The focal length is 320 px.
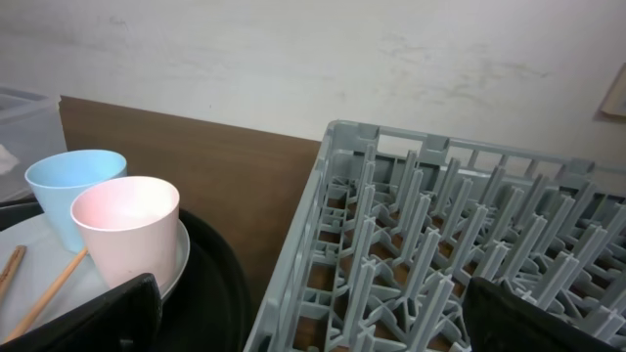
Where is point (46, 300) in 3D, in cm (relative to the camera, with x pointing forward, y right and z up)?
(23.9, -20.0, -9.6)

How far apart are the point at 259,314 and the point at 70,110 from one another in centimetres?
69.9

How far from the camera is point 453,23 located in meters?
0.50

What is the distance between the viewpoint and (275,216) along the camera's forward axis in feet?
1.36

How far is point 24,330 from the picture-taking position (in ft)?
0.73

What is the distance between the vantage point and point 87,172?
32.0 cm

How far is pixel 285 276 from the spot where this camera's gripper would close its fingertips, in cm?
10.1

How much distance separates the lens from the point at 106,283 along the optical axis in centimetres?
28.9

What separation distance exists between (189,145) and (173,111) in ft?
0.52

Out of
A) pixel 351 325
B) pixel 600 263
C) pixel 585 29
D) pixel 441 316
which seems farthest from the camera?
pixel 585 29

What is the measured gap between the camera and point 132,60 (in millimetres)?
644

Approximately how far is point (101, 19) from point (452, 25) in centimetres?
65.2

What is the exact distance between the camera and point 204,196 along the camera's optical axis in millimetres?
437

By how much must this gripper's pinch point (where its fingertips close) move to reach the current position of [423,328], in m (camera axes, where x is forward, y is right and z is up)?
(0.139, 0.084, -0.079)

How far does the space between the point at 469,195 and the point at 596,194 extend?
15.7 cm

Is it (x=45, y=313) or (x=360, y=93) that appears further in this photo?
(x=360, y=93)

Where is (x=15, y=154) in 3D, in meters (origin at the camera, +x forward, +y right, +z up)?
(0.367, -0.344, 0.023)

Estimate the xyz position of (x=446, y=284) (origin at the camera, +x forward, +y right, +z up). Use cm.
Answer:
(21.1, 9.1, -7.3)

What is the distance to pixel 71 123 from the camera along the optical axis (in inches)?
23.43

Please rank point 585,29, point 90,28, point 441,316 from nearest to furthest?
point 441,316 < point 585,29 < point 90,28

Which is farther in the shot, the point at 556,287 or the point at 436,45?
the point at 436,45

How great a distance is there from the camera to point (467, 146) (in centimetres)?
43.5

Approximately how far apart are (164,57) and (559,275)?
2.271 feet

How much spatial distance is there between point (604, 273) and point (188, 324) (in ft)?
1.39

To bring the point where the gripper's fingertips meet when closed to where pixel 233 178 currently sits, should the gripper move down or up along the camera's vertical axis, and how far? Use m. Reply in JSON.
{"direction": "up", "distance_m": 0.030}

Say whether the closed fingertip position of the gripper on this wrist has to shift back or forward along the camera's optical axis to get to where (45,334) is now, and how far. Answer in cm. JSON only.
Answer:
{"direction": "back", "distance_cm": 3.6}

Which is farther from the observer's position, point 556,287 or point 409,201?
point 409,201
